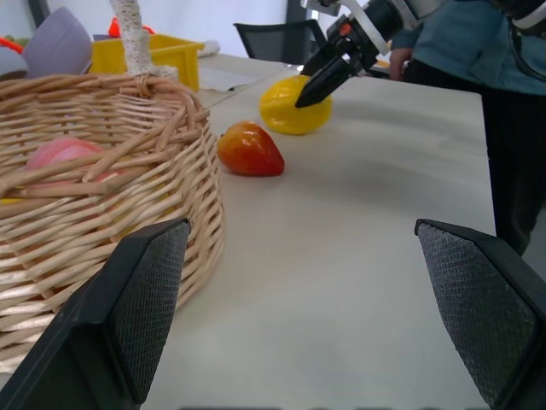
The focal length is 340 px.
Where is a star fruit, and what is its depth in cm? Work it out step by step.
Location: (286, 111)
Endpoints: (275, 82), (314, 131)
Size in pixels = √((314 - 275)² + (131 - 82)²) = 63 px
Real size ≈ 7.6 cm
Depth = focal length × real size / size in pixels = 340 × 7.6 / 63 = 41.0 cm
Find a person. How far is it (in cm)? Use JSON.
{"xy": [460, 42], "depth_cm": 85.4}
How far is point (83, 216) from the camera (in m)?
0.14
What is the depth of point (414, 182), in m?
0.34
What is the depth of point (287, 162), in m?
0.37
